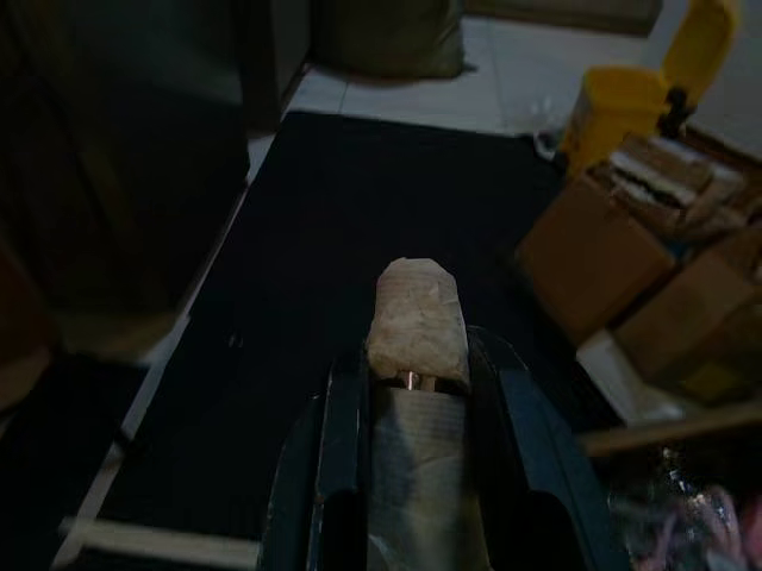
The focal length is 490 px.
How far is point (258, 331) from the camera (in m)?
0.97
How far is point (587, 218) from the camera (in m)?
0.89
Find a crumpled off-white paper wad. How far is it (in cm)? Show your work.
Location: (412, 320)
Opposite edges: (374, 316), (463, 322)
Size in the image = sqrt((463 - 374)**2 + (322 - 316)**2) = 89 px
Actual size ~ 1.9 cm
Distance from the camera = focal length * actual size / size in the image = 490 * 1.9 / 89 = 10.5 cm
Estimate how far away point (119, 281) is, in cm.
88.9
